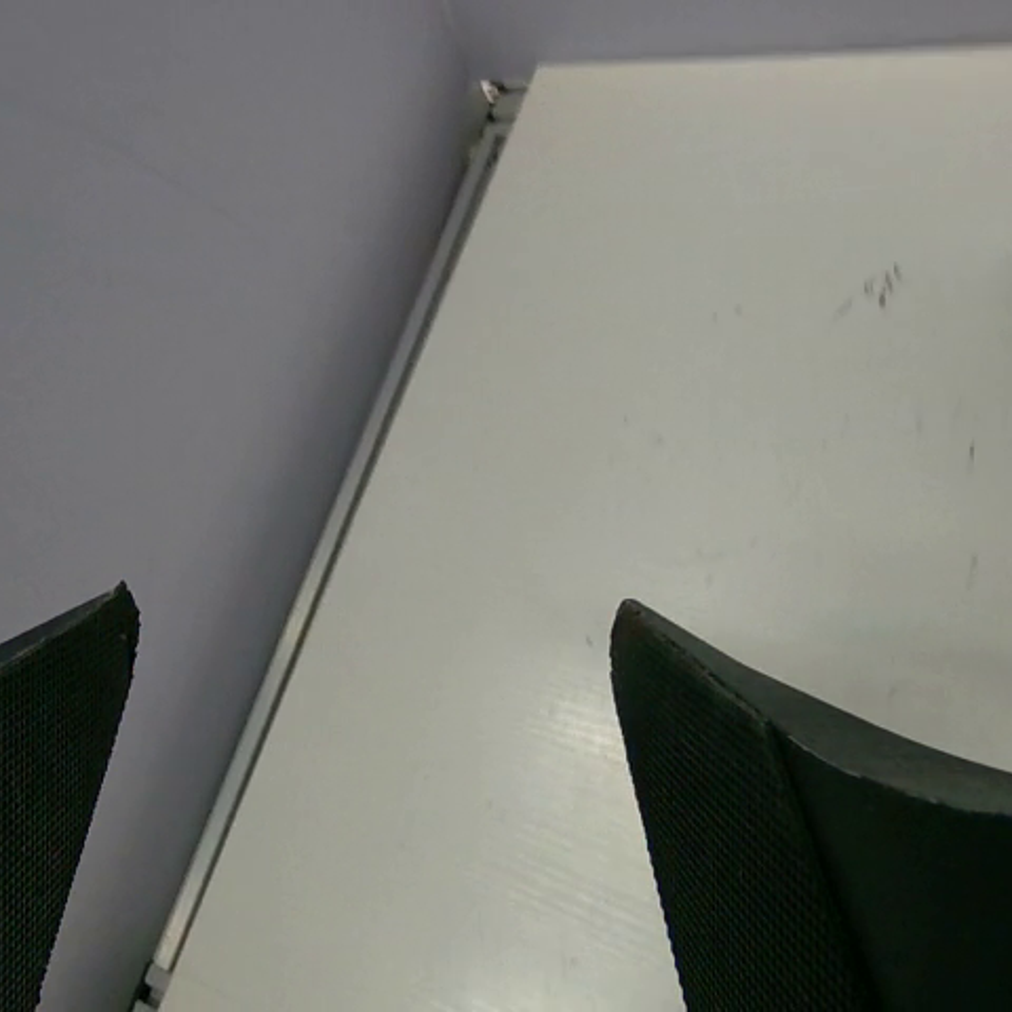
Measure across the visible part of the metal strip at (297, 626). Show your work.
Actual size ~ 57.6 cm
Edges: (161, 968), (497, 124)
Size in pixels = sqrt((497 - 161)**2 + (968 - 124)**2) = 908 px
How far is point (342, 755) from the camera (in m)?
0.42
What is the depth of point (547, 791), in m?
0.38
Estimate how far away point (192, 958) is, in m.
0.41
